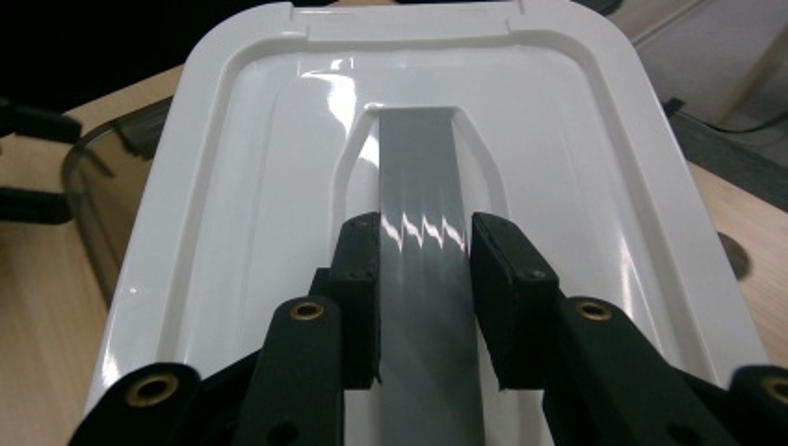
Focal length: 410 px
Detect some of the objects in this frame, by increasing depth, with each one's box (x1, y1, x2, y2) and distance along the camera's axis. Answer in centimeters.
white plastic lid container: [87, 0, 768, 444]; 15.1 cm
dark transparent container: [61, 98, 171, 305]; 23.2 cm

